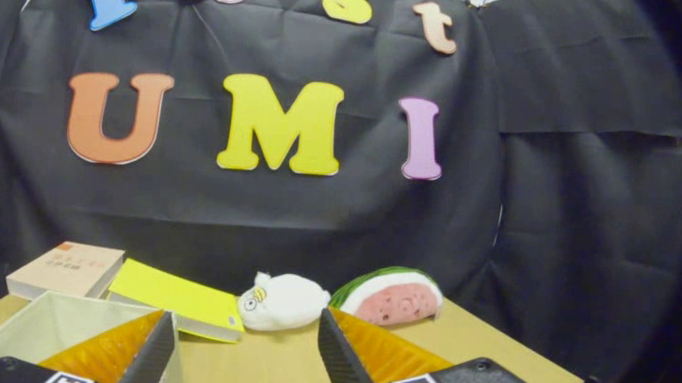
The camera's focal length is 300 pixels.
### Identify whichever of the watermelon-slice plush at column 395, row 296 and the bright yellow book at column 179, row 298 lies farther from the camera.
a. the watermelon-slice plush
b. the bright yellow book
a

### Who is nearer to the camera, the storage box at column 56, row 328 or the small white plush toy at column 284, row 301?
a. the small white plush toy
b. the storage box
b

### Please give distance of the thin tan book at column 65, row 270 from the bright yellow book at column 179, row 298.
a. 12.7 centimetres
b. 7.0 centimetres
c. 23.0 centimetres
d. 41.7 centimetres
c

### dist the spot at pixel column 426, row 341 to the watermelon-slice plush at column 395, row 296?
a. 21.2 centimetres
b. 13.7 centimetres
b

### checking depth order, the thin tan book at column 65, row 270 or the spot at pixel column 234, row 231 nearer the camera?
a. the spot at pixel column 234, row 231
b. the thin tan book at column 65, row 270
b

